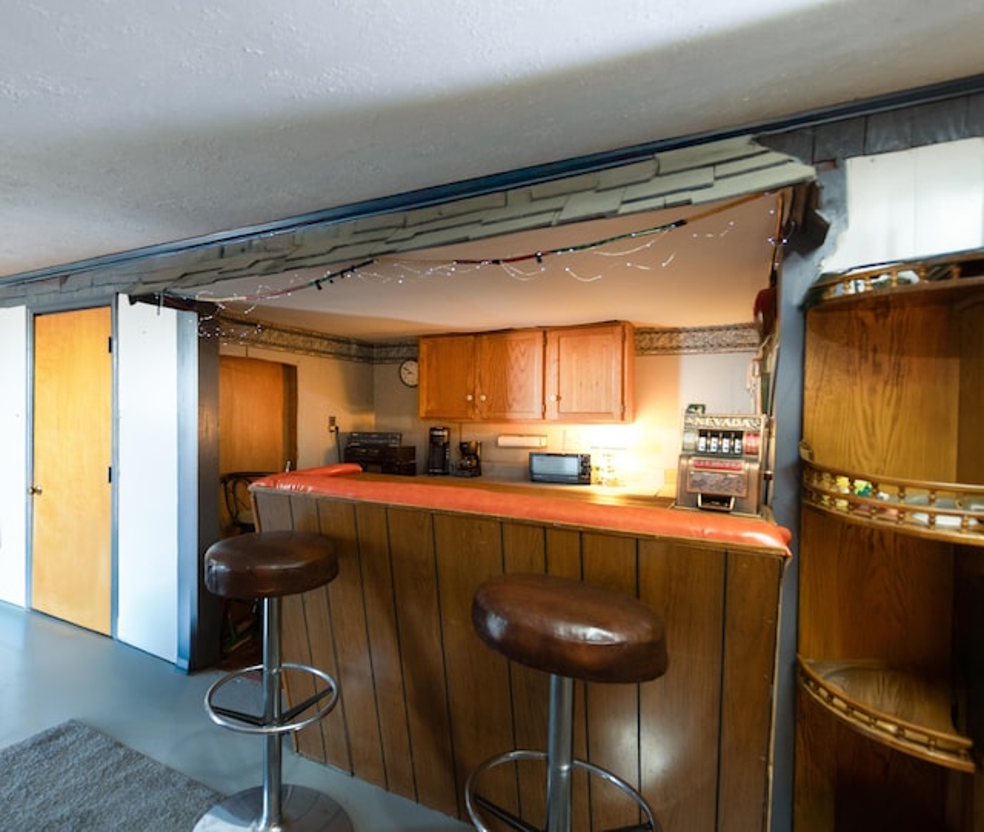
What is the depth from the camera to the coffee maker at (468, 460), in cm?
436.7
